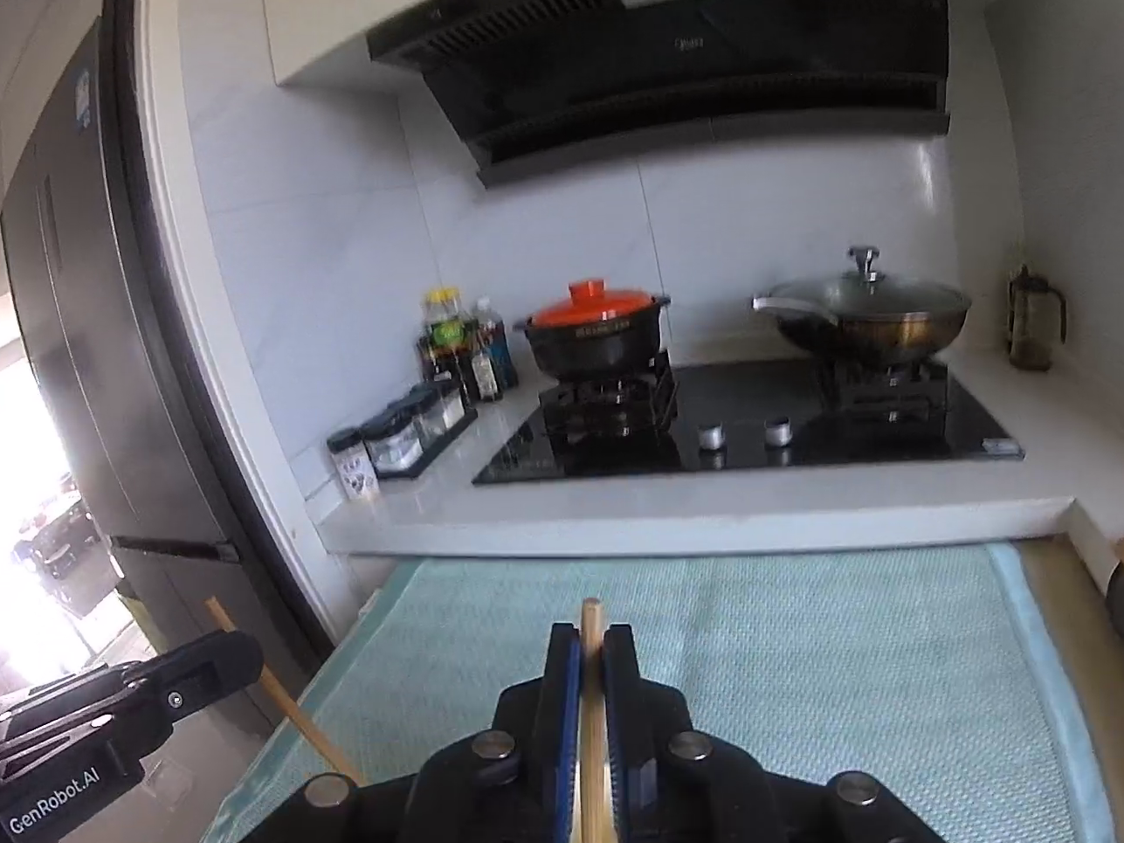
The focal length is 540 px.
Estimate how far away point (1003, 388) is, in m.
0.672
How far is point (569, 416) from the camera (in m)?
0.819
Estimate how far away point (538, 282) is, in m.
1.059
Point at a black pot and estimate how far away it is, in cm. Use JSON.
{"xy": [589, 350], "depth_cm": 76.1}
